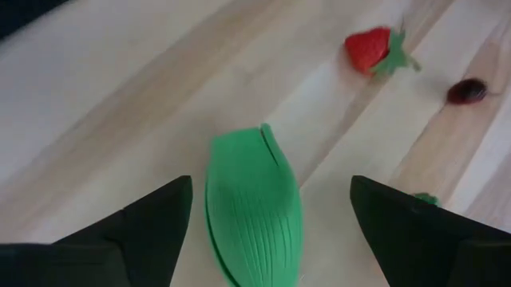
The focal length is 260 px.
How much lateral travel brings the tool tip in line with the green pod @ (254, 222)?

left: 1.1 centimetres

